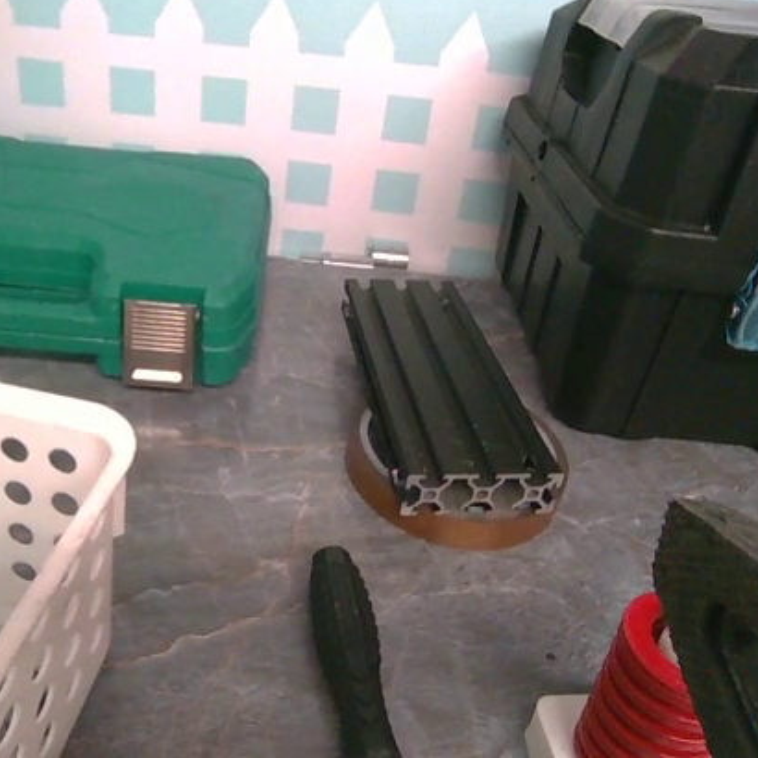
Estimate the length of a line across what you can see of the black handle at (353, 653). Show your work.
Physical span ~ 1.9 cm
Opposite edges: (318, 660), (380, 648)
Span in pixels = sqrt((380 - 318)**2 + (660 - 648)**2) = 63 px
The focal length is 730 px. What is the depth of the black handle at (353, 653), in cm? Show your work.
Depth = focal length * physical span / span in pixels = 730 * 1.9 / 63 = 22.0 cm
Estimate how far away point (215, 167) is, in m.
0.45
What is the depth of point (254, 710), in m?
0.21
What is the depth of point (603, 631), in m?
0.26
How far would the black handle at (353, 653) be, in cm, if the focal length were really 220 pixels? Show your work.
Depth = focal length * physical span / span in pixels = 220 * 1.9 / 63 = 6.6 cm
